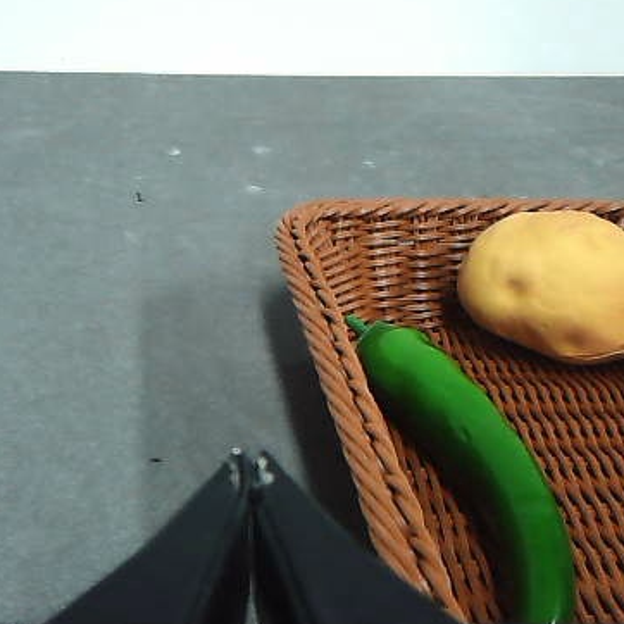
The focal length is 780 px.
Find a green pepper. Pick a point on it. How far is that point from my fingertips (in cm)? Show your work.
Where the fingertips would meet: at (257, 508), depth ≈ 12.3 cm
Green pepper: at (419, 386), depth ≈ 28.8 cm
Forward = object depth - fingertip depth = 28.8 - 12.3 = 16.5 cm
Right of the fingertips ≈ 6.1 cm
Down from the fingertips ≈ -0.5 cm
Distance = √(forward² + right² + down²) = √(16.5² + 6.1² + (-0.5)²) = 17.6 cm
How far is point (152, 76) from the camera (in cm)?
72.6
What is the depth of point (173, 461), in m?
0.305
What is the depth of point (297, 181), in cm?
54.1
